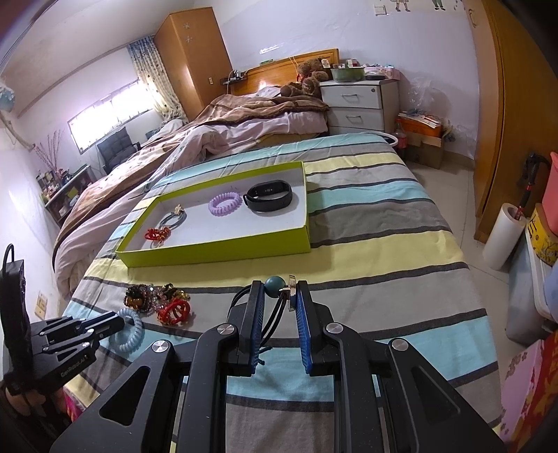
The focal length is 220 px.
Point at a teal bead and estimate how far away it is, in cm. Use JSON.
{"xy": [274, 283], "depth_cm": 12.0}
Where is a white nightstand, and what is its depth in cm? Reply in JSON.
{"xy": [361, 106], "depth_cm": 100.5}
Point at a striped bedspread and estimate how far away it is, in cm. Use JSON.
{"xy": [388, 269], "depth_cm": 17.2}
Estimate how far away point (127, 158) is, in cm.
195.8
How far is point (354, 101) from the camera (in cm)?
101.1
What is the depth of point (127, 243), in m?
0.279
